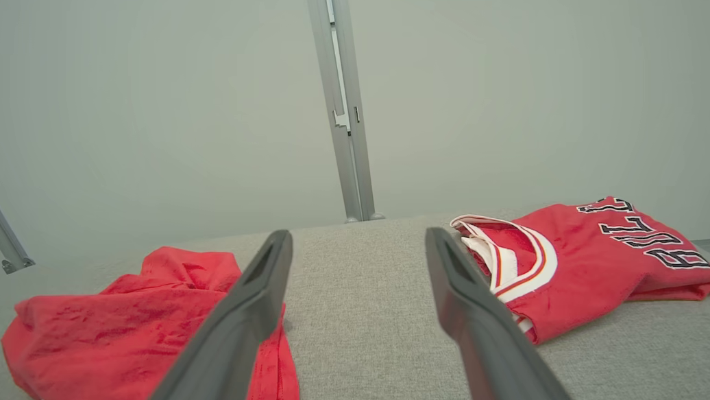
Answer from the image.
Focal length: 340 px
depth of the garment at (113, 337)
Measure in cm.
24.5
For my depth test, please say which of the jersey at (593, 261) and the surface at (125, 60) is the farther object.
surface at (125, 60)
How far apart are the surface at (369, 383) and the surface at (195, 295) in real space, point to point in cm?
15.6
